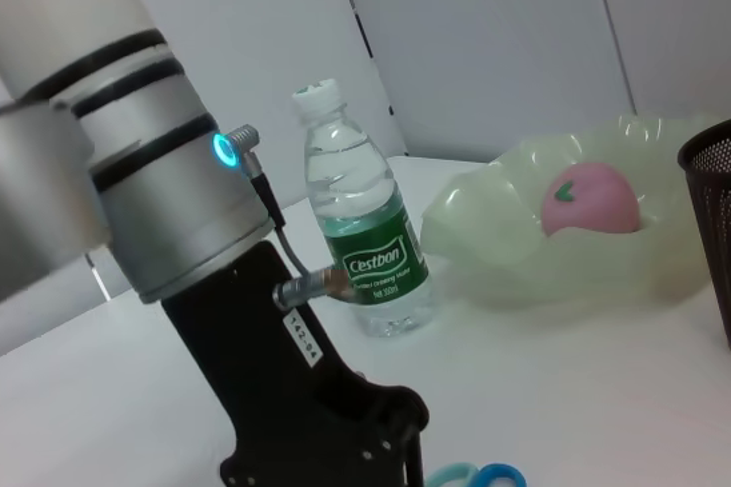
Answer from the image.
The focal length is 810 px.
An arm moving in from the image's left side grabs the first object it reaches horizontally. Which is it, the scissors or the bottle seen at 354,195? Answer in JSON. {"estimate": "the bottle"}
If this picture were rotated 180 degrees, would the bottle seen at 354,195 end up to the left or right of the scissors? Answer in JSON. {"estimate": "right"}
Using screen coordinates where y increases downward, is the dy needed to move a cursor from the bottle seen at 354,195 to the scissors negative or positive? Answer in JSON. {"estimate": "positive"}
